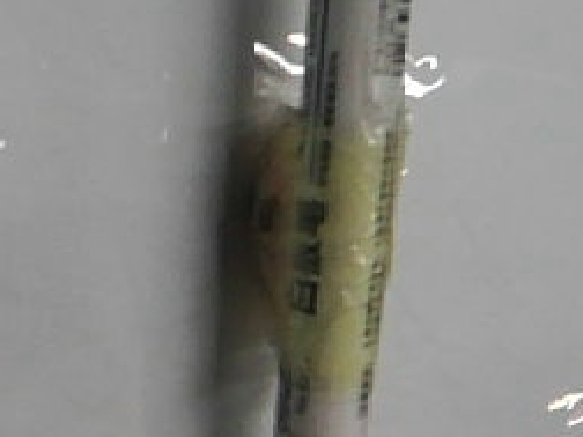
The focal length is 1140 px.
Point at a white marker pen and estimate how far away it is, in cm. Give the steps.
Position in the image: (350, 149)
Edge pixels: (292, 192), (394, 202)
Span in pixels = sqrt((394 - 292)^2 + (202 - 192)^2) = 102 px
Physical span: about 1.5 cm
Distance = focal length * physical span / span in pixels = 1140 * 1.5 / 102 = 16.8 cm
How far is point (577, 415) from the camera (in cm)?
24.5
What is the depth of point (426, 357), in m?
0.211
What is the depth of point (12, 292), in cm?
15.8
